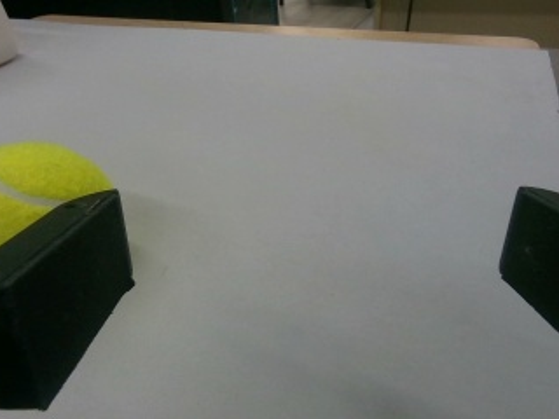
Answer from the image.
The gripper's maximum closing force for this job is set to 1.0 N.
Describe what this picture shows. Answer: A yellow-green tennis ball sits at the left of a pale tabletop, partly hidden by one of two black gripper fingers, with a white object at the upper left edge.
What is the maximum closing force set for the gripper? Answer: 1.0 N
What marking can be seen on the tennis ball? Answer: A pale curved seam line runs across its fuzzy surface.
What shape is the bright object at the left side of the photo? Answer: It is round, like a sphere.
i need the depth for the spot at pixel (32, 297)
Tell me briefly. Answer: The camera is 2.4 inches from the spot at pixel (32, 297).
